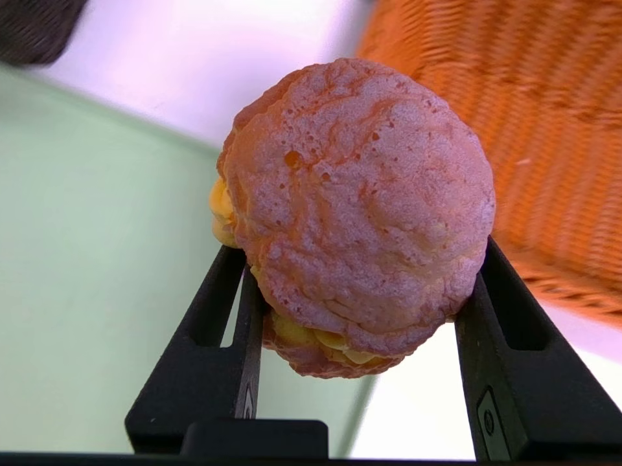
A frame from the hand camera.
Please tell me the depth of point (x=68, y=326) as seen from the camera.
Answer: I'd estimate 29.7 centimeters.
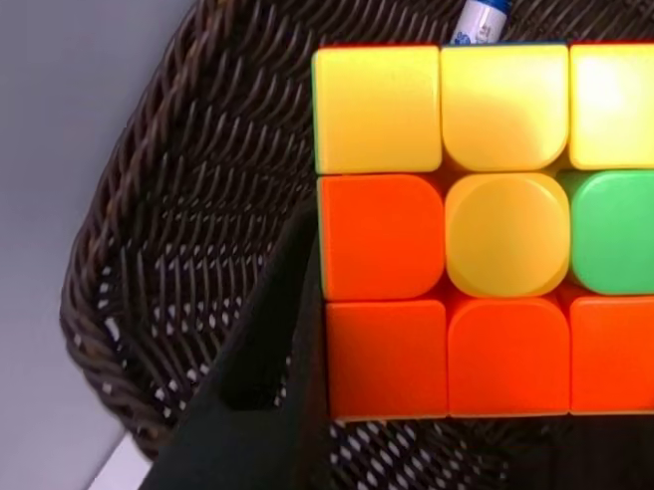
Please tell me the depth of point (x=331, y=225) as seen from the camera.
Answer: I'd estimate 10.7 centimeters.
